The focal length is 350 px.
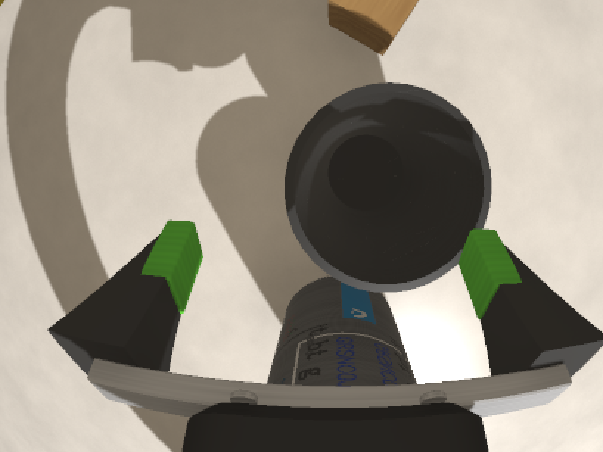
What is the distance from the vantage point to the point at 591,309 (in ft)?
0.643

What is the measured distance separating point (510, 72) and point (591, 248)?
0.137 meters

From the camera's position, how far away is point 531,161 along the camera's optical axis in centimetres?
17.9

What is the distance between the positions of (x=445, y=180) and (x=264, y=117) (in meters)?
0.105

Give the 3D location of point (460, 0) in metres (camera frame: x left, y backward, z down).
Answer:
(-0.093, -0.161, -0.134)

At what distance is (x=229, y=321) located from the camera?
0.217 m

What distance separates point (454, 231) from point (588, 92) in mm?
169

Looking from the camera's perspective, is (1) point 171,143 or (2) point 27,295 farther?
(2) point 27,295

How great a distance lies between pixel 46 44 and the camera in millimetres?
185

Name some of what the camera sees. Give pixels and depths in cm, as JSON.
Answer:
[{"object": "cup", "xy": [387, 187], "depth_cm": 18.6}, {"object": "cube", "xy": [375, 2], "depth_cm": 13.6}]

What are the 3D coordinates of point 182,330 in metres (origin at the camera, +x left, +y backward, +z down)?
(0.082, -0.222, 0.071)

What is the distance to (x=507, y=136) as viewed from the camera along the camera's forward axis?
17.7 cm

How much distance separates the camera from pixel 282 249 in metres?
0.203

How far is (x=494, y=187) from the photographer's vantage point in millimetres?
184

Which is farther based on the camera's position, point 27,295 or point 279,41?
point 27,295

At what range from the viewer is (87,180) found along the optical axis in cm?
20.4

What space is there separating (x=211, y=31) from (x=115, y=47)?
0.223ft
